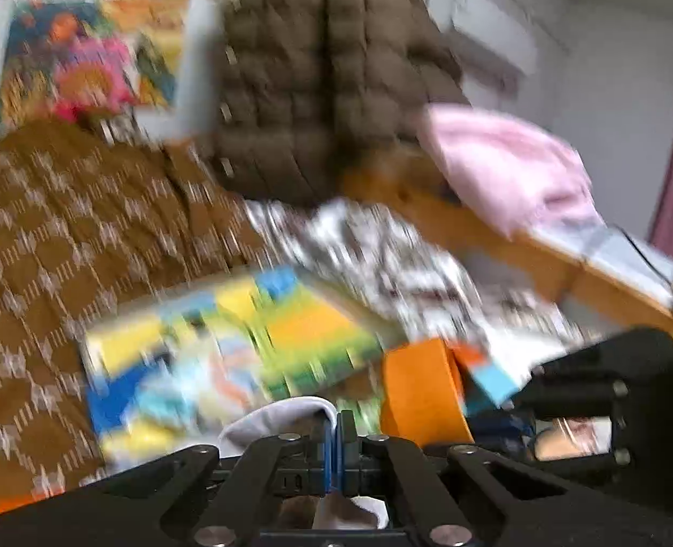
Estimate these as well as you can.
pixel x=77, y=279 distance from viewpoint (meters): 0.504
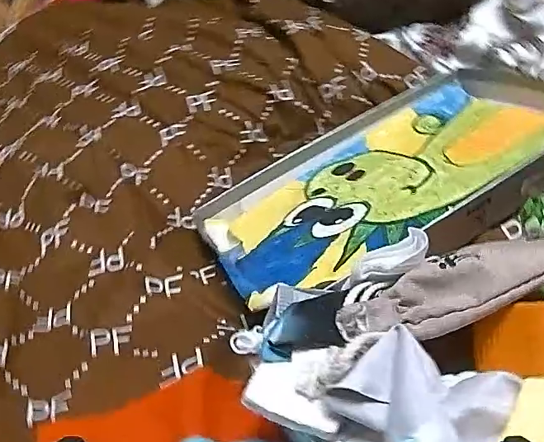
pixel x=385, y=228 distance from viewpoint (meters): 0.531
